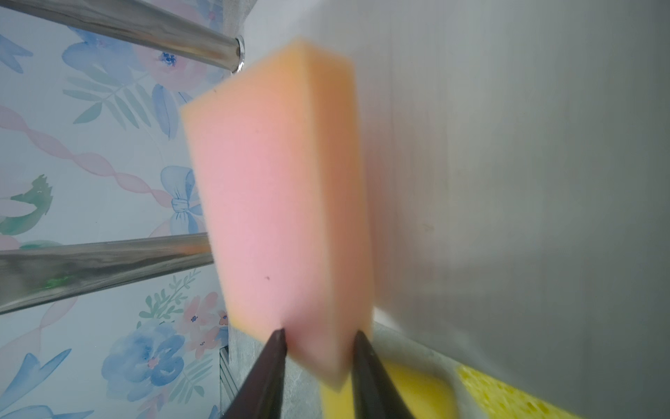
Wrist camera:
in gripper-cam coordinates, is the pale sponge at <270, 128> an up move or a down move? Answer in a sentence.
To be aimed dead at the pale sponge, I should move in my camera view up.

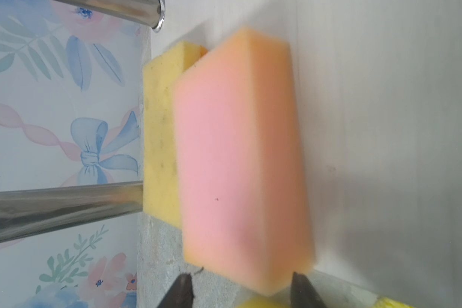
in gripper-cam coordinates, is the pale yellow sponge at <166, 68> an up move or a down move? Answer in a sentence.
To be aimed dead at the pale yellow sponge at <166, 68>, I should move in my camera view up.

